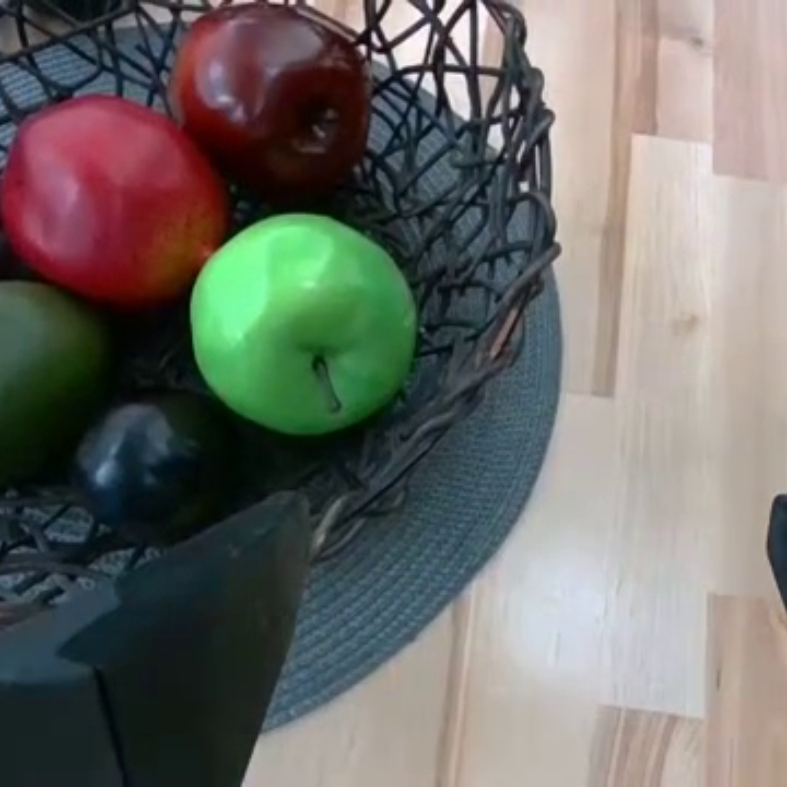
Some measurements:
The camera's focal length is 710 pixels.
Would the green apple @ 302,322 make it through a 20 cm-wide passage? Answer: Yes.
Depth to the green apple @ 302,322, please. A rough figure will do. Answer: I'd say 24 cm.
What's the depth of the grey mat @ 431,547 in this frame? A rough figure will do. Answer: Estimated at 30 cm.
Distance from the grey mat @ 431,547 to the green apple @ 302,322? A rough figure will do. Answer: ~12 cm
